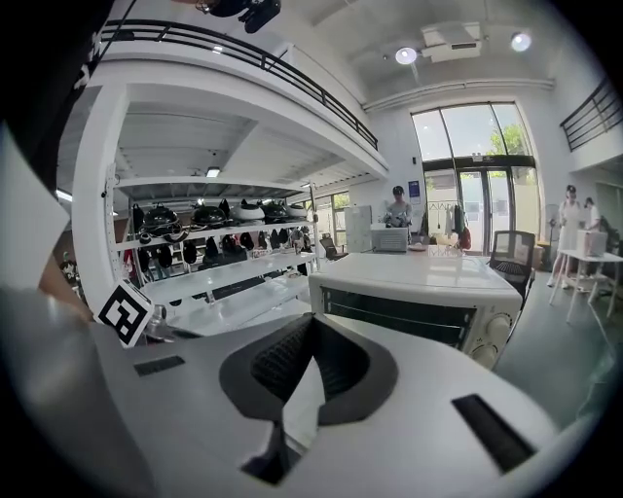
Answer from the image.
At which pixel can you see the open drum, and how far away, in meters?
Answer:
No open drum in this image.
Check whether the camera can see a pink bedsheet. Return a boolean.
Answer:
False
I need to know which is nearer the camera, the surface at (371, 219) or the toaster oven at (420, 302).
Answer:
toaster oven at (420, 302)
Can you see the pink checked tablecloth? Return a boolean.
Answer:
False
